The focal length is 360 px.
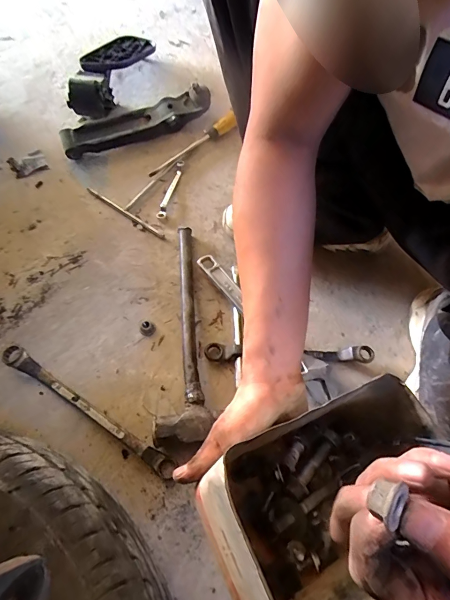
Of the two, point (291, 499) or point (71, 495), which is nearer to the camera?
point (291, 499)

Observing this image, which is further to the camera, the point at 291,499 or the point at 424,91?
the point at 291,499

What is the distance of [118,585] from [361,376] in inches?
15.81

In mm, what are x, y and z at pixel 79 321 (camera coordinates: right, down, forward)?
(-235, 34, 579)

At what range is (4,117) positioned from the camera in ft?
2.52

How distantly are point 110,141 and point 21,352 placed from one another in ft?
1.44

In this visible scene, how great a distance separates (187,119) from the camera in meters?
0.75

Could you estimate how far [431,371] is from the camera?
1.390 feet

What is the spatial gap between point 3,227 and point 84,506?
52.6cm

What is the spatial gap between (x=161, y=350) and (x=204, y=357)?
6.7cm

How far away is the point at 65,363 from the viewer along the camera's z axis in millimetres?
548

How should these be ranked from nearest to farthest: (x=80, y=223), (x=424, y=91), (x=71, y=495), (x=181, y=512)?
(x=424, y=91) < (x=71, y=495) < (x=181, y=512) < (x=80, y=223)

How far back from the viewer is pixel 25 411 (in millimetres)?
514

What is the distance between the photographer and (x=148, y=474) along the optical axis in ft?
1.58

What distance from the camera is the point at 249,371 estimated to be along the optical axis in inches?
13.14

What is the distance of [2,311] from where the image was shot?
0.59 meters

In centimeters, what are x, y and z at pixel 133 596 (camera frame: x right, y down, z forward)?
(-7.6, 24.7, 30.0)

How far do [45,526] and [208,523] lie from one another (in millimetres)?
140

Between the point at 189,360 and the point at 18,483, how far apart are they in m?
0.25

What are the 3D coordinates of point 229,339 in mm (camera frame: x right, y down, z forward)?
(7, 62, 559)

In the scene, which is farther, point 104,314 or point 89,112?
point 89,112

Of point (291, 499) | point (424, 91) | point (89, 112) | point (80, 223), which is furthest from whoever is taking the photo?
point (89, 112)

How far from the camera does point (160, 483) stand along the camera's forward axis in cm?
47.7
